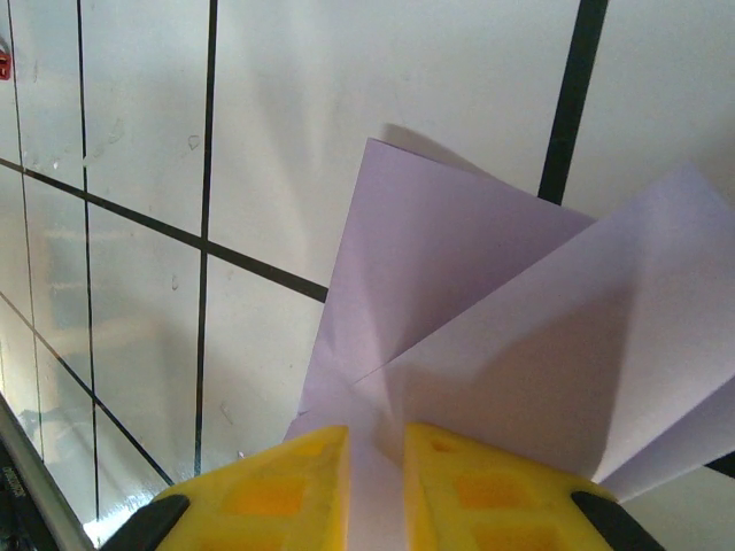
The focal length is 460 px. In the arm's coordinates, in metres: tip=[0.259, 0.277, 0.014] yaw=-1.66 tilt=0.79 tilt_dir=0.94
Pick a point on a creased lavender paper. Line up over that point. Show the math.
Creased lavender paper: at (517, 343)
Going straight down, the gripper lands at: (394, 438)
Gap right in the image ~ 0.027 m
Gap up in the image ~ 0.024 m
Image right, in the arm's axes = (cos(yaw), sin(yaw)) = (cos(-1.66), sin(-1.66)) = (-0.089, -0.996)
Image up, in the arm's axes = (-sin(yaw), cos(yaw)) = (0.996, -0.089)
Move = gap right * image right + gap up * image up = 0.027 * (-0.089, -0.996) + 0.024 * (0.996, -0.089) = (0.022, -0.029) m
New position = tip + move = (0.259, 0.277) + (0.022, -0.029) = (0.281, 0.248) m
Distance to move = sqrt(0.022**2 + (-0.029)**2) = 0.036 m
Lined up to begin with (within 0.02 m)? 0.036 >= 0.02, so no
